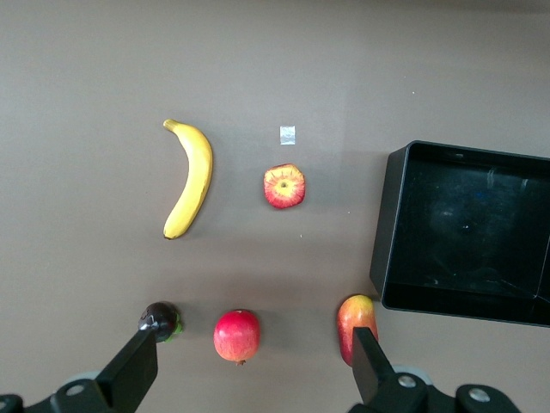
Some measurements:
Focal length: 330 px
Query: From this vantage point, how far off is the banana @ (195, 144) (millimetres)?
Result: 516 millimetres
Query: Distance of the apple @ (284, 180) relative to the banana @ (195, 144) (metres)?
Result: 0.150 metres
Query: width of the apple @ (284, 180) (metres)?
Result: 0.063 metres
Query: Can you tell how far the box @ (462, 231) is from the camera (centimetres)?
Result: 56.3 centimetres
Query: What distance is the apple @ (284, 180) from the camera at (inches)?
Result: 19.5 inches
